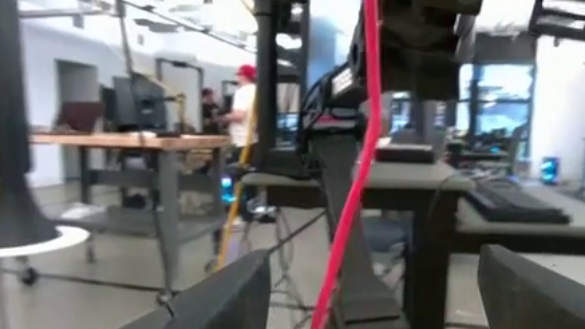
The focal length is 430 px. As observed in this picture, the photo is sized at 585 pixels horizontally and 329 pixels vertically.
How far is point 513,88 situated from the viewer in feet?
14.412

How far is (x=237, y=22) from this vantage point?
507.0 cm

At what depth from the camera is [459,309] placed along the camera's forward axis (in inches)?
95.46

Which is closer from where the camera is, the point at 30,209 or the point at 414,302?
the point at 414,302

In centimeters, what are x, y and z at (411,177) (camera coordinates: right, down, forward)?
(24.6, 2.6, 87.1)

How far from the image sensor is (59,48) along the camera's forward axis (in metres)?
4.796

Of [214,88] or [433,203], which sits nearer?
[433,203]

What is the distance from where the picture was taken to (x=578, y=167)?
4526 mm

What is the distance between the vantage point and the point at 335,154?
1.851 feet

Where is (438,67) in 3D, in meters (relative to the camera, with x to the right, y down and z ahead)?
(0.104, -0.069, 0.303)

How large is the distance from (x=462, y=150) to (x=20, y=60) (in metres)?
2.784

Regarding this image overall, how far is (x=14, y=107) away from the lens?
161.3 cm

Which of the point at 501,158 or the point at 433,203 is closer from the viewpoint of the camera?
the point at 433,203

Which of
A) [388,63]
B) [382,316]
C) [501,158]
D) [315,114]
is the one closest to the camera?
[388,63]

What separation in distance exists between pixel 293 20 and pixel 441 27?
2.541ft

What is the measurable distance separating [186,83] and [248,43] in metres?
0.887

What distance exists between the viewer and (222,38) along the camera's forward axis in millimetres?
5075

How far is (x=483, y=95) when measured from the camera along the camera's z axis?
4409 millimetres

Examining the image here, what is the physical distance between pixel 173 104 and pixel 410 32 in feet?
12.980

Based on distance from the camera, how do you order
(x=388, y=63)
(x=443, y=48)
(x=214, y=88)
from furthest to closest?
(x=214, y=88)
(x=388, y=63)
(x=443, y=48)

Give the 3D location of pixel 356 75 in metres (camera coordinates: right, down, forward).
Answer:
(0.055, -0.075, 0.369)

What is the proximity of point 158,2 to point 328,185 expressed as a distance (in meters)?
4.972

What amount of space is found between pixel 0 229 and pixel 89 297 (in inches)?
51.31
